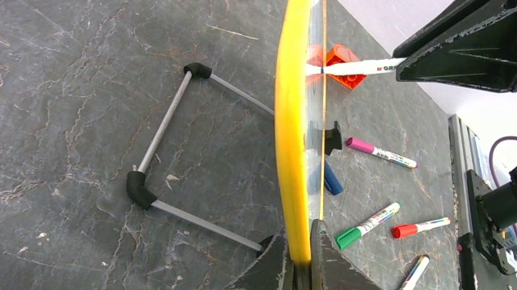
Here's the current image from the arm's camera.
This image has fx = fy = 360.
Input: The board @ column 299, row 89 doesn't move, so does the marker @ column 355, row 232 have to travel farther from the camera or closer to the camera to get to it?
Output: Closer
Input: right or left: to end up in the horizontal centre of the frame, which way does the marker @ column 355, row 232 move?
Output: Left
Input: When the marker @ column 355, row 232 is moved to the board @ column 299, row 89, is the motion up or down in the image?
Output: Up
